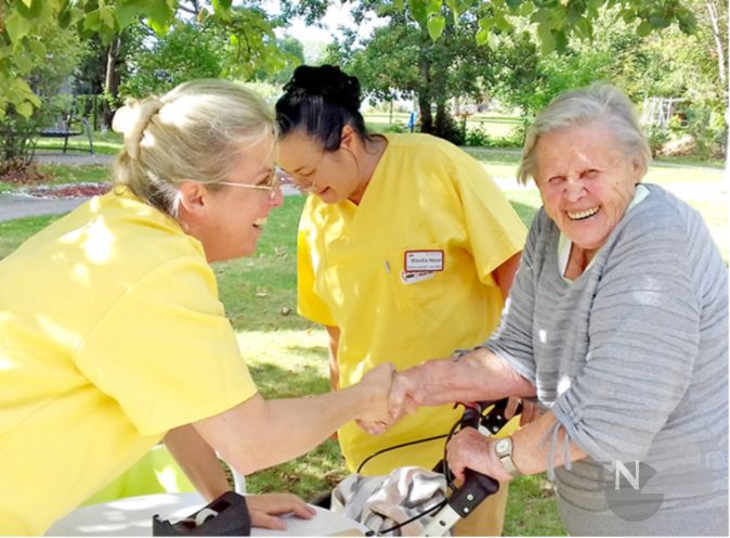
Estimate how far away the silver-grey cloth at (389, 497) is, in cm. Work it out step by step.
Endpoints: (330, 504), (445, 500)
Physical size ≈ 30.5 cm
Size in the image = √((445 − 330)² + (504 − 500)²) = 115 px
Focal length ≈ 870 px
Distance from the camera = focal length × physical size ÷ size in the image = 870 × 30.5 ÷ 115 = 230.7 cm
